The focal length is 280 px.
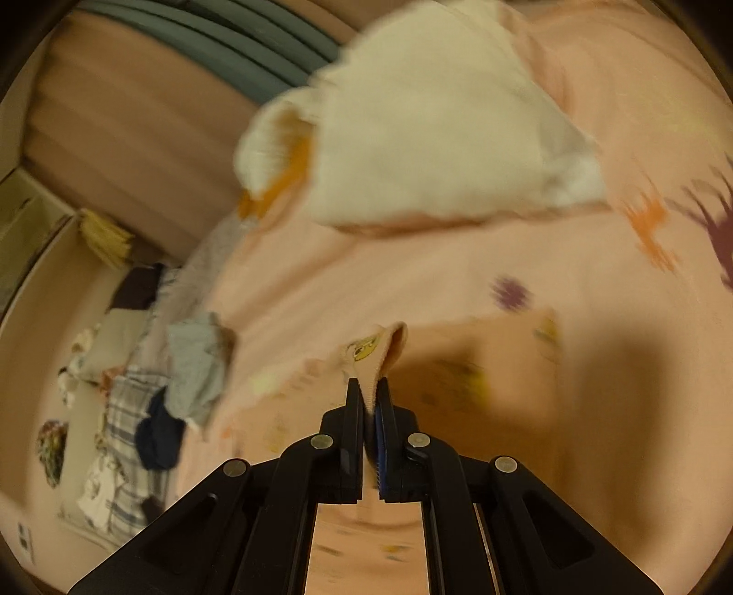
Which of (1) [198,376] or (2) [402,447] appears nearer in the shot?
(2) [402,447]

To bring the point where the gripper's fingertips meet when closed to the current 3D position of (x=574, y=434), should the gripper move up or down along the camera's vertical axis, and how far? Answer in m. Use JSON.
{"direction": "down", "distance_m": 0.029}

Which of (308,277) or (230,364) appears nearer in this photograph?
(308,277)

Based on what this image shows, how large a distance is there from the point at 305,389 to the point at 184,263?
4.406ft

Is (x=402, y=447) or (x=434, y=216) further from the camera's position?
(x=434, y=216)

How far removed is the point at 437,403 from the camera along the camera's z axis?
0.589ft

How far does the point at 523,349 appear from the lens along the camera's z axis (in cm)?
15.7

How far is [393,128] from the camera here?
0.683ft

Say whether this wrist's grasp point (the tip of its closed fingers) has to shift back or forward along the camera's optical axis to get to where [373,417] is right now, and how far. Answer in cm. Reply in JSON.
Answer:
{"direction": "back", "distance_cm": 3.4}

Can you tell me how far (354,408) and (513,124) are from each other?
210mm

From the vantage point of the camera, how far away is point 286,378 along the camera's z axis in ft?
1.15

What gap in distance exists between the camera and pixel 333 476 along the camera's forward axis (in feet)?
0.23

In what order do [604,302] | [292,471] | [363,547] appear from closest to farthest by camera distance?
[292,471]
[604,302]
[363,547]

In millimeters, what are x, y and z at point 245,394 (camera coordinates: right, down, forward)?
(-203, 133, 428)

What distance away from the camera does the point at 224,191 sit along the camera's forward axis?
1.06m

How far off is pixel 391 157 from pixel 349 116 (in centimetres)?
7.5

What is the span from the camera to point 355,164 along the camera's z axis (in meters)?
0.25

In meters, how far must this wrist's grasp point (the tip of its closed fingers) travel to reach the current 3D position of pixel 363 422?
0.04

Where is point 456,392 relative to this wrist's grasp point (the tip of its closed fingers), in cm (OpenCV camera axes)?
(5.8, 1.5, 4.5)

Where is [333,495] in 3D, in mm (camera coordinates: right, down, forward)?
(-9, 50, 67)

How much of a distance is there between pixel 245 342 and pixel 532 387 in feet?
1.68

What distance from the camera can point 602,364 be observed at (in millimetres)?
116

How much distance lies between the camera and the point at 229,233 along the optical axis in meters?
0.99

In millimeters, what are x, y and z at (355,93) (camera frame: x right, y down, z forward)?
(-11, -227, 221)

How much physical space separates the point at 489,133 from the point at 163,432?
874mm

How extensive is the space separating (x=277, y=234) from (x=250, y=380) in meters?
0.25

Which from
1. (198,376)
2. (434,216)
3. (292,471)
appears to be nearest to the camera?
(292,471)
